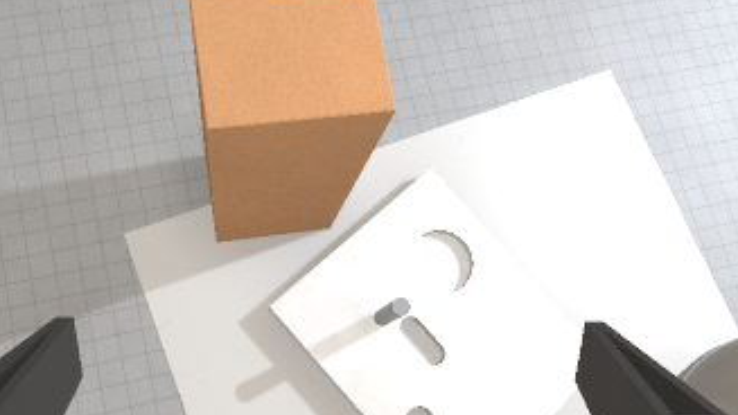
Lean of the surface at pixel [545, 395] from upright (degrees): 90
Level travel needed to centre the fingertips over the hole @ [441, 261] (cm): 16.8
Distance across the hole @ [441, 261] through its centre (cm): 5.0
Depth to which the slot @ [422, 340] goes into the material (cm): 1.1
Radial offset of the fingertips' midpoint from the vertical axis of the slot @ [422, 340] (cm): 12.7
